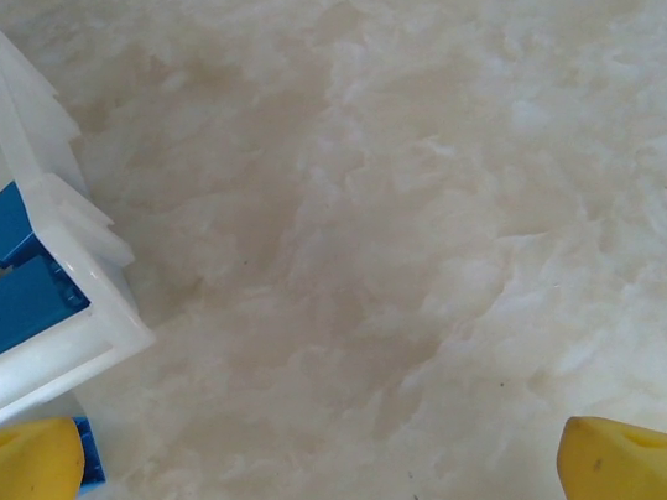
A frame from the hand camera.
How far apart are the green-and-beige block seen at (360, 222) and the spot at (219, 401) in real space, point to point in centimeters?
Not in view.
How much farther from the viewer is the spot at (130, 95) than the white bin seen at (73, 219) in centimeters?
10.3 centimetres.
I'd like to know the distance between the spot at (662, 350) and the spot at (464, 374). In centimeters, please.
8.6 centimetres.
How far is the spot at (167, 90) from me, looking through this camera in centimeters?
28.8 centimetres.
